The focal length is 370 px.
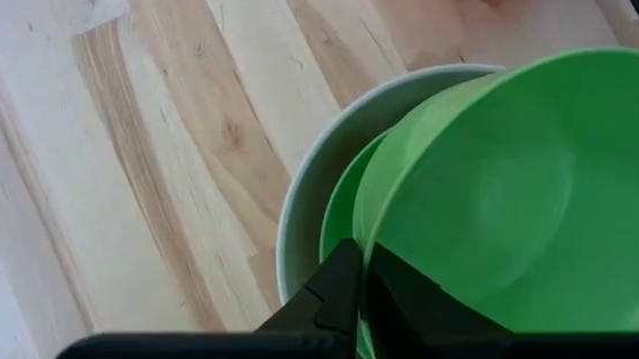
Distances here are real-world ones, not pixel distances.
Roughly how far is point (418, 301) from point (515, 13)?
222 mm

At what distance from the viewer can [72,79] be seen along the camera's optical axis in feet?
0.734

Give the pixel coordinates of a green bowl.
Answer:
(340, 215)

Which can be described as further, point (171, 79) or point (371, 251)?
point (171, 79)

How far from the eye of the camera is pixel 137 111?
221mm

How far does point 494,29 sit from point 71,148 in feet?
0.862

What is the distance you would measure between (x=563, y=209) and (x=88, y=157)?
24.6cm

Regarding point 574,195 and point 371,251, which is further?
point 574,195

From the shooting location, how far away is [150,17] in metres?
0.227

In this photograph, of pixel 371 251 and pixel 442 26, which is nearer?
pixel 371 251

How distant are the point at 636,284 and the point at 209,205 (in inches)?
7.81

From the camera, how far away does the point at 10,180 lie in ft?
0.716

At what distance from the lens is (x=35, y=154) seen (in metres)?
0.219

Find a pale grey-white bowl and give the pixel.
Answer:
(306,181)

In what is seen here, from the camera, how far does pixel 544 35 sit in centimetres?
22.1

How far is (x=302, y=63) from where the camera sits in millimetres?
221

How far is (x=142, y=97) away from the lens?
22.1 cm

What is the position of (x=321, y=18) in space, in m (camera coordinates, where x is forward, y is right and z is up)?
(0.224, 0.001, 0.096)

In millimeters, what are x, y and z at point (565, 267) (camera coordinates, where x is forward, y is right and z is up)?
(143, 98, -35)
